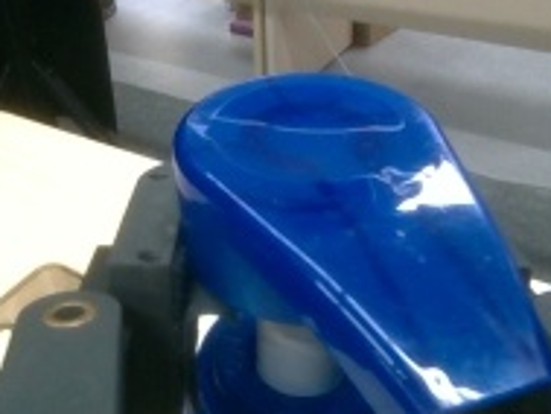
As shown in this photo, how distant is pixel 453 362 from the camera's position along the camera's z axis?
66mm

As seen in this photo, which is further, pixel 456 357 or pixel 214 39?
pixel 214 39

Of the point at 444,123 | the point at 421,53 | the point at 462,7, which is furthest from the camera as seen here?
the point at 421,53

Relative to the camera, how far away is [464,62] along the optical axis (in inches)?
86.47

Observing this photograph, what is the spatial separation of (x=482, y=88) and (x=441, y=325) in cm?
211.2

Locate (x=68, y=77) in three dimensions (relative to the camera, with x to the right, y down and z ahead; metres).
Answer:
(-0.518, -0.324, 1.534)

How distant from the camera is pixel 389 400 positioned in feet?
0.220

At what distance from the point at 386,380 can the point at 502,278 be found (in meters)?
0.017

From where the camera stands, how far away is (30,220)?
50.5 centimetres

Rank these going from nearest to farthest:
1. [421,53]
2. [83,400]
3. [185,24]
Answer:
1. [83,400]
2. [421,53]
3. [185,24]

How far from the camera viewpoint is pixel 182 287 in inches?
3.16

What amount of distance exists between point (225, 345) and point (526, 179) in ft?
5.546

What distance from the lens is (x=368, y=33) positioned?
2297 mm

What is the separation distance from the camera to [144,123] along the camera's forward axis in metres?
1.928

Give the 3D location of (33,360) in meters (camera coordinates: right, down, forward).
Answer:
(-0.024, 0.015, 0.063)

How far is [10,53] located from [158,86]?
691 millimetres

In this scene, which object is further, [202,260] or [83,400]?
[202,260]

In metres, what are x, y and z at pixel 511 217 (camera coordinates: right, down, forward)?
(0.554, 0.022, 1.543)

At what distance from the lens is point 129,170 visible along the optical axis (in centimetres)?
55.7

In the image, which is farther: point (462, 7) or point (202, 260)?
point (462, 7)

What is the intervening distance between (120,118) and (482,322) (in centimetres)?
198.5

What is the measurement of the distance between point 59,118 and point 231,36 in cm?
102.1

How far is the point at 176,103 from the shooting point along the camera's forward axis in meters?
2.022
